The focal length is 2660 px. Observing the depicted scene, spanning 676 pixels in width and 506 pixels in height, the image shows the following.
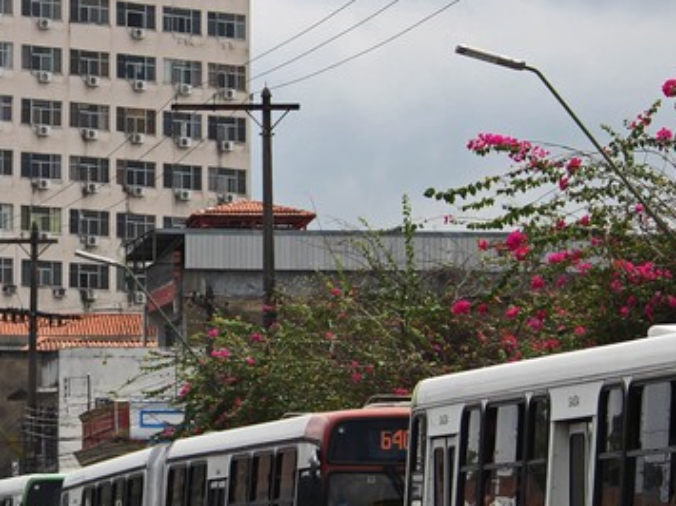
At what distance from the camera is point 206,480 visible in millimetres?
29960

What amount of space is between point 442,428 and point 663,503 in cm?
468

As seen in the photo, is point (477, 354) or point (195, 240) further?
point (195, 240)

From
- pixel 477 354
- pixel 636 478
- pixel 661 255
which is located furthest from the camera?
pixel 477 354

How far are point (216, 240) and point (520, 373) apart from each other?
2193 inches

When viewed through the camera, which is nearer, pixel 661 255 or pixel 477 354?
pixel 661 255

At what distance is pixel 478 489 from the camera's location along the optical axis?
870 inches

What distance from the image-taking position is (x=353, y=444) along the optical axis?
26.2m

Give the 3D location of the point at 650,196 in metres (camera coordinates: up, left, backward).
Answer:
(0.68, -3.81, -33.06)

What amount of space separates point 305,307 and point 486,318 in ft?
20.4

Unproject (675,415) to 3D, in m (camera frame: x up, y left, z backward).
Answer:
(-1.12, -2.31, -18.52)

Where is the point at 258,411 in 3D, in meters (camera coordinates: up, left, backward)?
(-2.61, 1.31, -43.75)

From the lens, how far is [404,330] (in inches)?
1616

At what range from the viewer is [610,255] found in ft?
108

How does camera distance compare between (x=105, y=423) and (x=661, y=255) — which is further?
(x=105, y=423)

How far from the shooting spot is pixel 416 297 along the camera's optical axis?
138 ft

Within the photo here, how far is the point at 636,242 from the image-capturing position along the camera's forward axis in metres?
32.8

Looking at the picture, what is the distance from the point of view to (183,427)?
46005 mm

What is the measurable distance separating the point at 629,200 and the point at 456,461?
1118 cm

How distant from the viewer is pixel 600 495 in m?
19.6

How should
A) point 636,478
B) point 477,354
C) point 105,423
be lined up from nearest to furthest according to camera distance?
point 636,478 < point 477,354 < point 105,423

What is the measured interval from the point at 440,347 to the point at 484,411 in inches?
728

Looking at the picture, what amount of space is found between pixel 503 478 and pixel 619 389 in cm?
233
